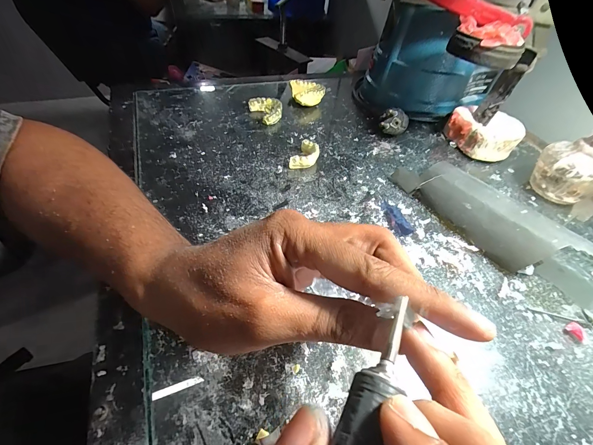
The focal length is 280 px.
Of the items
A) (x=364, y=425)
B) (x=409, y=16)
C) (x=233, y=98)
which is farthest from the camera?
(x=233, y=98)

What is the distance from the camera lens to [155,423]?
0.168 m

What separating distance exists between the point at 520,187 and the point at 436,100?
0.566 ft

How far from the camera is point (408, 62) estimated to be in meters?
0.406

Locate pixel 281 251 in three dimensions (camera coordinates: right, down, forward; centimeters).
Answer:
(-0.7, 1.4, 13.1)

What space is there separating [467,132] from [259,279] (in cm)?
39.5

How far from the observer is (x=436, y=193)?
0.308 meters

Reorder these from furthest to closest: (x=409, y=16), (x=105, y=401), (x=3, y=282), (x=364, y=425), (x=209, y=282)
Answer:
(x=3, y=282) → (x=409, y=16) → (x=105, y=401) → (x=209, y=282) → (x=364, y=425)

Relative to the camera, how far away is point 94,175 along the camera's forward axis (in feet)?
0.703

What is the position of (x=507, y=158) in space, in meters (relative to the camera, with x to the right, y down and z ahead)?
(0.302, -0.091, 0.397)

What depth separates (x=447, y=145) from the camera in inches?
16.19

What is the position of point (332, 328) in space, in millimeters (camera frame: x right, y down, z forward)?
(16, 47, 123)

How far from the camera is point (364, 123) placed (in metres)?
0.431

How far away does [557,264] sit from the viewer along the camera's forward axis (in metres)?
0.280

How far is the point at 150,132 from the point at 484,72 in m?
0.495

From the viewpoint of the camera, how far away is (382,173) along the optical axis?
0.351 m

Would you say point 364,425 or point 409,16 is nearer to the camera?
point 364,425

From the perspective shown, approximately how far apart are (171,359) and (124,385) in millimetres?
30

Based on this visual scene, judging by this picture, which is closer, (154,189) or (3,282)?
(154,189)

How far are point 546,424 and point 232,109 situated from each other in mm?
475

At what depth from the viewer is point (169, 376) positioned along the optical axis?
184 millimetres

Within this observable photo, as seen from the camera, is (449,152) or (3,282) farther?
(3,282)

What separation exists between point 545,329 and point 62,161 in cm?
41.6
